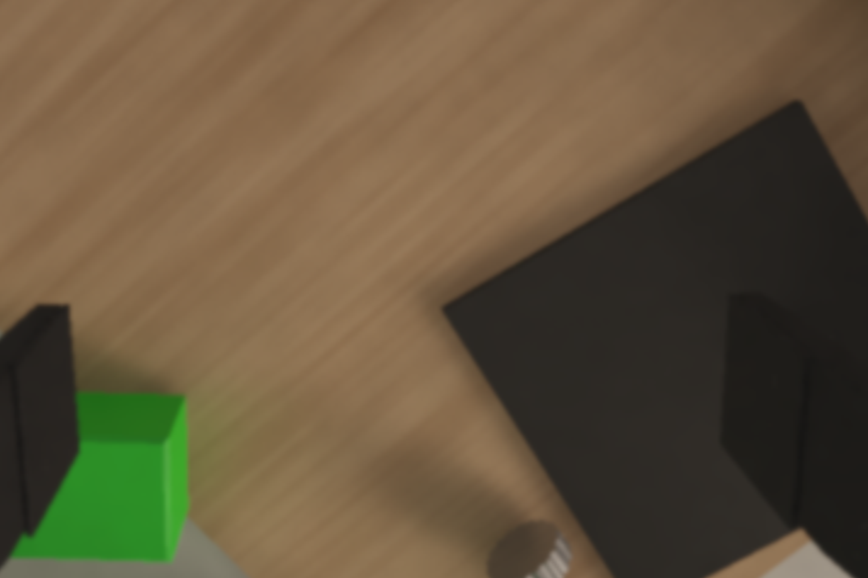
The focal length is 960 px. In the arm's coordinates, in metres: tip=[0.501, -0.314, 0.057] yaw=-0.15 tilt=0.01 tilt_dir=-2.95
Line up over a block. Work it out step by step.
Block: at (120, 484)
Where the gripper would land: (381, 233)
Offset right in the picture ≈ -0.056 m
Offset up in the picture ≈ -0.048 m
Picture right, in the arm's axes = (cos(yaw), sin(yaw)) = (cos(-0.15), sin(-0.15)) = (0.989, -0.149)
Picture up, in the arm's axes = (-sin(yaw), cos(yaw)) = (0.149, 0.989)
Move = offset right × picture right + offset up × picture up = -0.056 × (0.989, -0.149) + (-0.048) × (0.149, 0.989) = (-0.063, -0.039) m
Target = tip + move = (0.501, -0.314) + (-0.063, -0.039) = (0.438, -0.353) m
Length of the move = √((-0.063)² + (-0.039)²) = 0.074 m
Already lined up (within 0.02 m)? 0.074 ≥ 0.02, so no
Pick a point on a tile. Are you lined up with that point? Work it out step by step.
Tile: at (652, 333)
Where the gripper would land: (381, 233)
Offset right in the picture ≈ 0.060 m
Offset up in the picture ≈ -0.023 m
Picture right, in the arm's axes = (cos(yaw), sin(yaw)) = (cos(-0.15), sin(-0.15)) = (0.989, -0.149)
Picture up, in the arm's axes = (-sin(yaw), cos(yaw)) = (0.149, 0.989)
Move = offset right × picture right + offset up × picture up = 0.060 × (0.989, -0.149) + (-0.023) × (0.149, 0.989) = (0.056, -0.032) m
Target = tip + move = (0.501, -0.314) + (0.056, -0.032) = (0.557, -0.346) m
Length of the move = √(0.056² + (-0.032)²) = 0.064 m
Lined up (within 0.02 m)? 0.064 ≥ 0.02, so no
